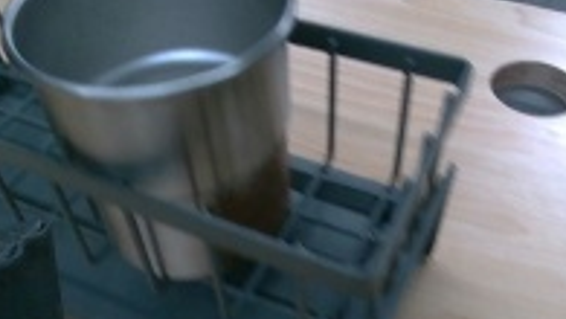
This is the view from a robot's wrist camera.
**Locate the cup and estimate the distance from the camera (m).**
166,100, 0.156 m

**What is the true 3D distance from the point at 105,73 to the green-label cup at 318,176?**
Not in view.

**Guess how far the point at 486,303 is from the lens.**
Roughly 0.253 m.

